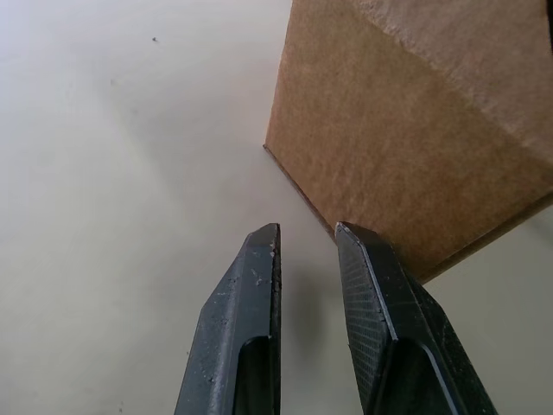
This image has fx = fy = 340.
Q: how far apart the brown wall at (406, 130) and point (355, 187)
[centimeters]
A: 2.4
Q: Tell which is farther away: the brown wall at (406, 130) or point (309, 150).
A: point (309, 150)
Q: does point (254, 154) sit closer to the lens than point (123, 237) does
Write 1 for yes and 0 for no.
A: 0
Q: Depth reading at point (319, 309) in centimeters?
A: 9.8
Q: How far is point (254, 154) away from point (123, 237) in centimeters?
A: 5.3
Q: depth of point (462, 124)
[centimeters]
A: 6.1
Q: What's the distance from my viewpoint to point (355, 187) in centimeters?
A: 9.1
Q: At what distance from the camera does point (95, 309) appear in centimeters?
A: 9.0
